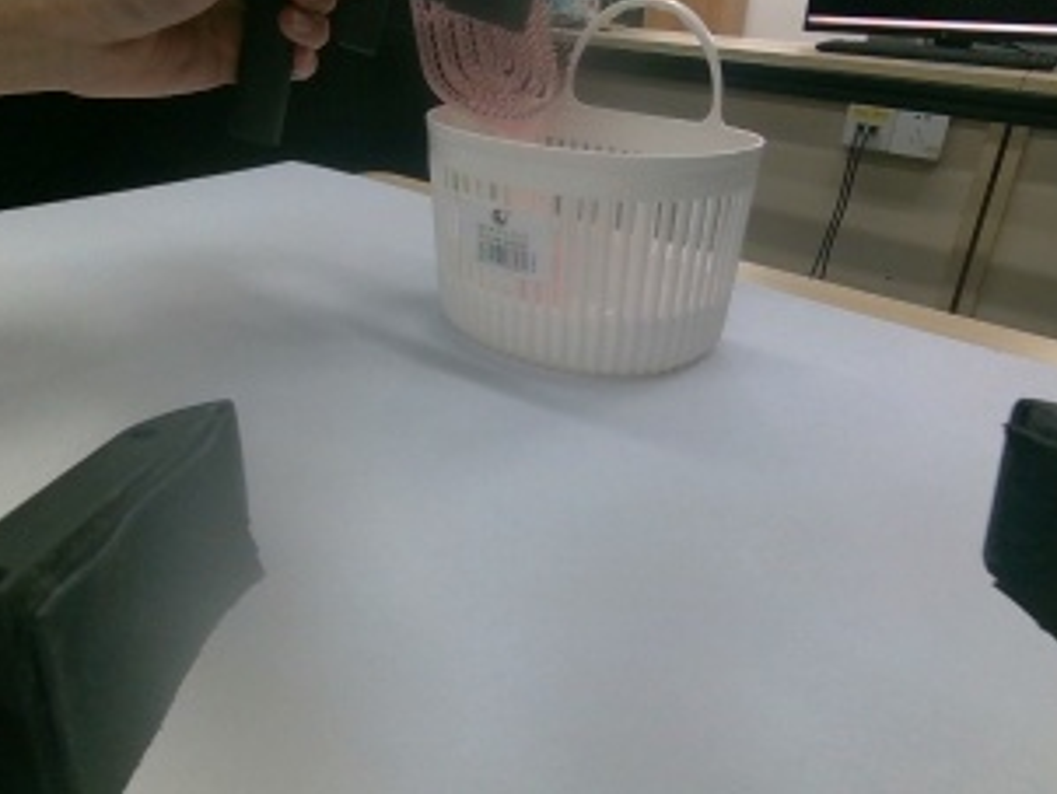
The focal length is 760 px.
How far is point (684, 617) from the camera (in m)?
0.216
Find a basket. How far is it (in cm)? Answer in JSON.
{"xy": [593, 253], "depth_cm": 31.3}
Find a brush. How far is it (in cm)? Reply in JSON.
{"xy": [481, 50], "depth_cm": 35.9}
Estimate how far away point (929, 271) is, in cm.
142.3
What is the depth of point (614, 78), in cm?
154.1
